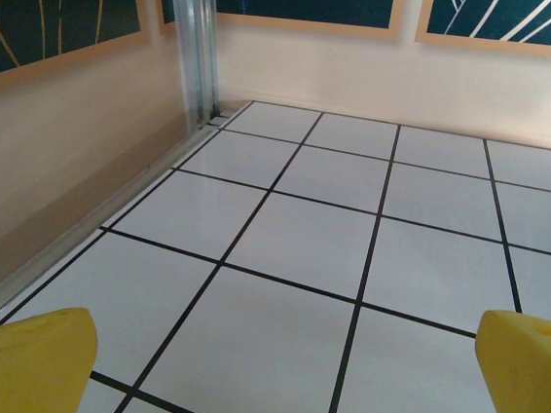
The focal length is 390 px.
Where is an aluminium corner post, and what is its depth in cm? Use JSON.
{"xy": [195, 30], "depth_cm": 48.6}
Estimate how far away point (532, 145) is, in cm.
45.0
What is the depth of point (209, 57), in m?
0.519
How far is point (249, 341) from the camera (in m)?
0.226
